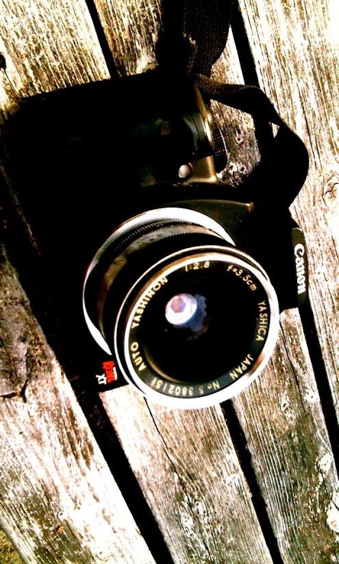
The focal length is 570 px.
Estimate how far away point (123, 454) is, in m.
0.246
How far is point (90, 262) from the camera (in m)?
0.201
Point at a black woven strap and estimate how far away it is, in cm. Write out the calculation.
Position in the image: (276, 152)
Endpoints: (201, 74), (295, 196)
Size in the image = sqrt((295 - 201)^2 + (196 - 74)^2) = 154 px
Physical size: about 6.0 cm
Distance = focal length * physical size / size in the image = 570 * 6.0 / 154 = 22.2 cm
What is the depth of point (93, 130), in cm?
19.1
